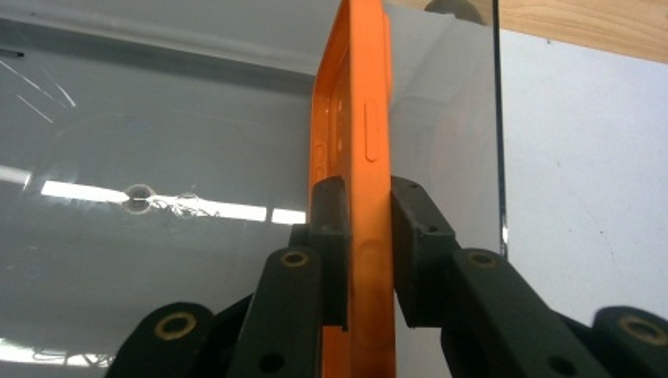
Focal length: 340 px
What depth would a depth sensor at the camera report for the point at (134,266)? (Unit: millimetres)
=> 149
Please tell me the depth of the orange phone case seen at (356,142) as seen from the camera. (Unit: millimetres)
=> 91
What's the range from the camera to the point at (449,100)? (Unit: millimetres)
=> 200
How far off is the point at (356,199) from whoever took this picture? (Unit: millimetres)
=> 86
